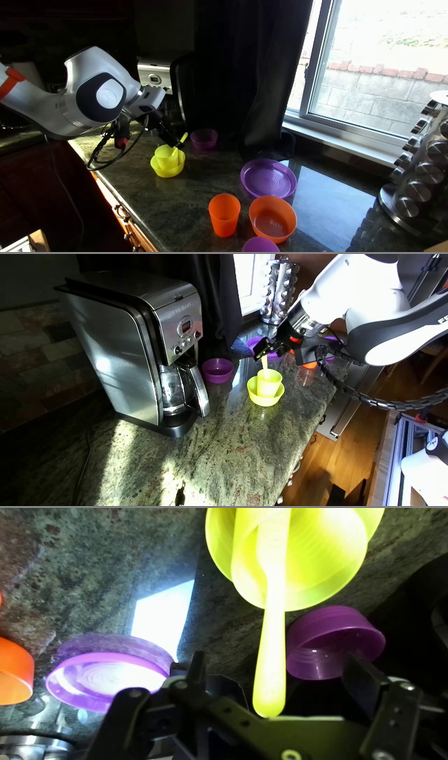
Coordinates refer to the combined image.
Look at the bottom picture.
Input: Need to know the nearer one: the spot at pixel column 62, row 687 or the spot at pixel column 224, row 590.
Output: spot at pixel column 224, row 590
Input: From the camera, how far is the spot at pixel column 374, row 693 in metres?
Output: 0.126
Input: How far from the spot at pixel column 224, row 590 is the spot at pixel column 18, row 527 in metres?
Output: 0.186
Input: What is the depth value of the spot at pixel column 18, row 527 in metres?
Output: 0.210
Input: distance from camera to the spot at pixel column 227, row 681 in metres?
Output: 0.414
Input: How far does the spot at pixel column 226, row 652 lie from the point of view of this shot in metres?
Output: 0.385
